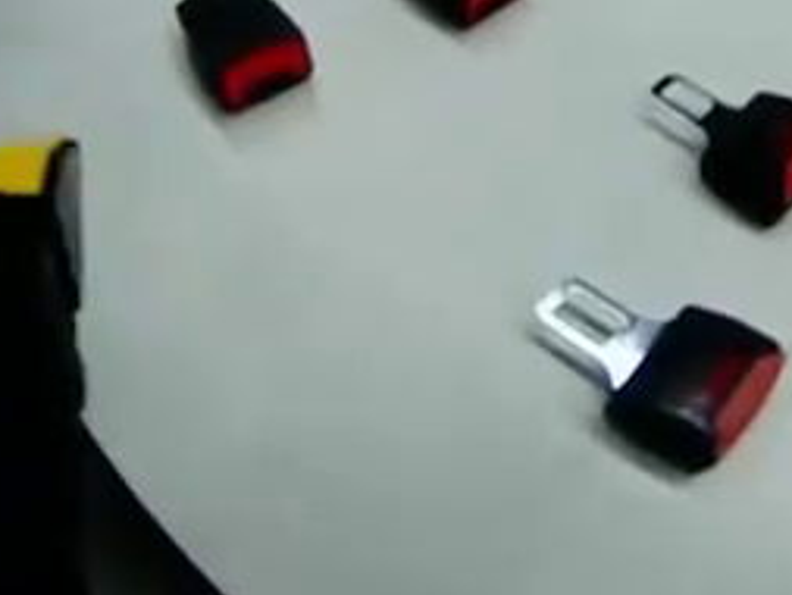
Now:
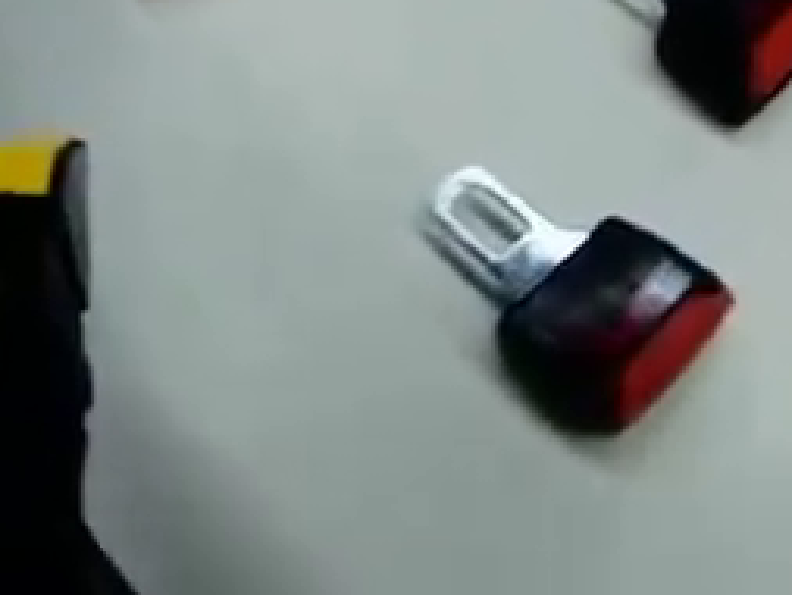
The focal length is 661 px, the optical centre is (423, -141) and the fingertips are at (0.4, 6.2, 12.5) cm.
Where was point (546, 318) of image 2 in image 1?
[646, 391]
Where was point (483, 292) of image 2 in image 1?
[590, 378]
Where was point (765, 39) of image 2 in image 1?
out of view
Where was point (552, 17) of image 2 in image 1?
[607, 147]
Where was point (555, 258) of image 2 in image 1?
[647, 344]
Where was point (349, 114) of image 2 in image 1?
[446, 239]
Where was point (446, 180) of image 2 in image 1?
[547, 292]
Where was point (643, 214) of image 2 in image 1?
[713, 301]
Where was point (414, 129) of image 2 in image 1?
[504, 250]
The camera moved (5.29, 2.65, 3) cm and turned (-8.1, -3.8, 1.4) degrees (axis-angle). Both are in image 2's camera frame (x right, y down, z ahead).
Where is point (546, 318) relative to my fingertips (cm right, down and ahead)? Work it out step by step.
Match in image 1: (646, 391)
Lens distortion: too large to triangulate
Estimated depth: about 12.8 cm
Right of the camera: about 2.9 cm
Down from the camera: about 10.9 cm
Offset = (right, down, depth) - fingertips = (2.9, 10.9, 12.8) - (0.4, 6.2, 12.5) = (2.5, 4.7, 0.3) cm
Between the fingers? no
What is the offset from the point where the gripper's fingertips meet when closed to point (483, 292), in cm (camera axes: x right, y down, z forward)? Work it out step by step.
Match in image 1: (590, 378)
Lens distortion: too large to triangulate
Estimated depth: about 15.8 cm
Right of the camera: about 1.7 cm
Down from the camera: about 12.3 cm
Offset = (right, down, depth) - fingertips = (1.7, 12.3, 15.8) - (0.4, 6.2, 12.5) = (1.3, 6.1, 3.3) cm
Between the fingers? no
